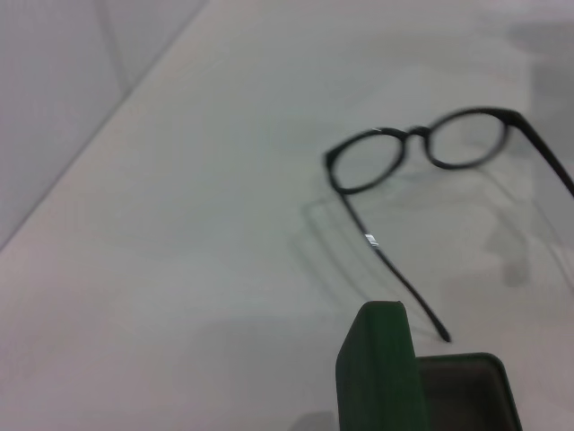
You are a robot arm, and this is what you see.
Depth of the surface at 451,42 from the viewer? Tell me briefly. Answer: 55.1 centimetres, roughly.
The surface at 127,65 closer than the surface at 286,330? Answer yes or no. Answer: No.
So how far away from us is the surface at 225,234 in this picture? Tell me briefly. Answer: Close to 39.8 centimetres.
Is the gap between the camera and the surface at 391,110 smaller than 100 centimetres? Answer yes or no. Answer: Yes.
